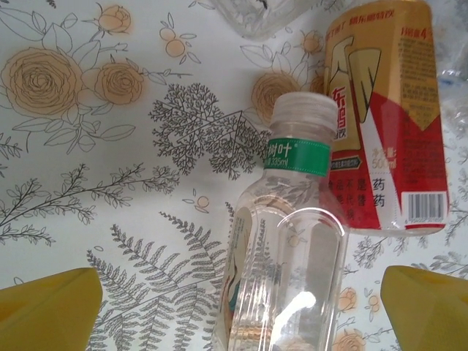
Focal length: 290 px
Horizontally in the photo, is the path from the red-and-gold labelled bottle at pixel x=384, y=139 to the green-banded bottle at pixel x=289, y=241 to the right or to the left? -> left
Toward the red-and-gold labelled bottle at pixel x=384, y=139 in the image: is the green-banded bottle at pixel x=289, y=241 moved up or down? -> up
